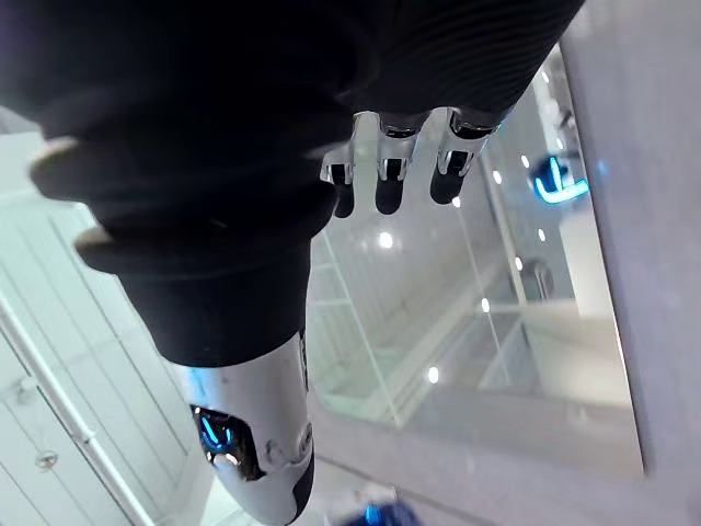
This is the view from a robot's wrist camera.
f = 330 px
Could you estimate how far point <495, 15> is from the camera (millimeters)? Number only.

60

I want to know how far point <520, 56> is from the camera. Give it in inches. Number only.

2.8

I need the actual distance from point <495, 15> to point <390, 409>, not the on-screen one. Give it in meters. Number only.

0.743

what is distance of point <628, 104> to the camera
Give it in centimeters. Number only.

30.1

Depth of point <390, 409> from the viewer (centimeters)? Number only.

71.8

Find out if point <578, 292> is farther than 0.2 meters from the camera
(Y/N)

Y

